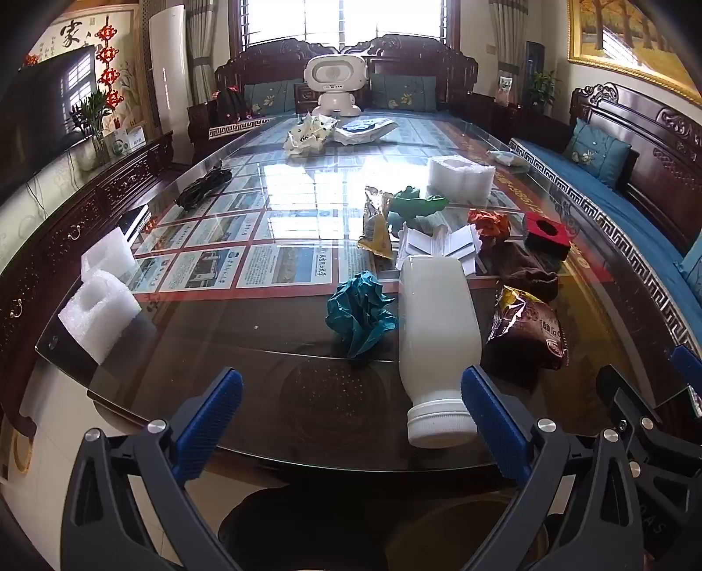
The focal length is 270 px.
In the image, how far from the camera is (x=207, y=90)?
1.645 m

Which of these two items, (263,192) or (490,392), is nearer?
(490,392)

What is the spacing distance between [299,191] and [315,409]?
340 millimetres

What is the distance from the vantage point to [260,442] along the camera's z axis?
5.99 inches

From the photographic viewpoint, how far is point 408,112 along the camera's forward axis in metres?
1.582

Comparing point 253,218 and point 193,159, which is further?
point 193,159

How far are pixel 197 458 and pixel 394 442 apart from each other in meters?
0.126

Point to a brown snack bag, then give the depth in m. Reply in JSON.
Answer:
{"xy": [529, 330], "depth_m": 0.169}

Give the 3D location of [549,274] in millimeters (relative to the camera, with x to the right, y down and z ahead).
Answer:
(200, -19, 221)

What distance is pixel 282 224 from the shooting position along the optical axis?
1.089ft

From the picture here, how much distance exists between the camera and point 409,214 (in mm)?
325

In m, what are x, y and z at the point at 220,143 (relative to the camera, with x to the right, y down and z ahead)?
(-0.945, -1.063, 1.549)

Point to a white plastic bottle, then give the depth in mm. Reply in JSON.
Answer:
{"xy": [435, 338], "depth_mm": 148}

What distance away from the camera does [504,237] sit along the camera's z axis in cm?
27.4

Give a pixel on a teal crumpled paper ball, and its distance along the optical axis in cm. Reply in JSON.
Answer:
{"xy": [360, 312], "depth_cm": 19.4}

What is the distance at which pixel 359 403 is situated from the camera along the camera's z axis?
17.4cm

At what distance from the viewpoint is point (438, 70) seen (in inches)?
59.64

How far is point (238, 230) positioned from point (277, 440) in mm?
268

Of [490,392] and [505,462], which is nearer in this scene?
[505,462]

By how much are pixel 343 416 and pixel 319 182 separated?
379mm

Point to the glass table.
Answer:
[272,369]
